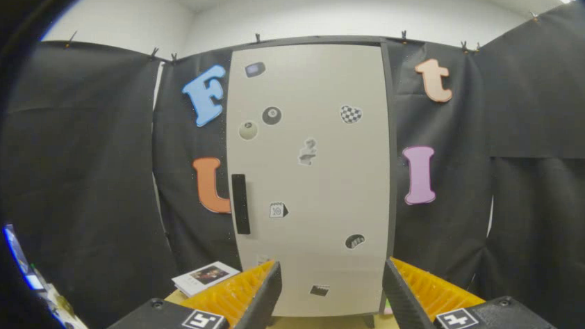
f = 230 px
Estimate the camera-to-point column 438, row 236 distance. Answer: 0.924 m
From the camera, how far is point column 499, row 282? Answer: 0.645 m
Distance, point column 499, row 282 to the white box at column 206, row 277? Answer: 1.420 m
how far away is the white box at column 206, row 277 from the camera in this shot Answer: 0.724 m
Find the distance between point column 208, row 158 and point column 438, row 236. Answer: 1.219 m
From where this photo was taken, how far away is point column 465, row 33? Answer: 0.866 m
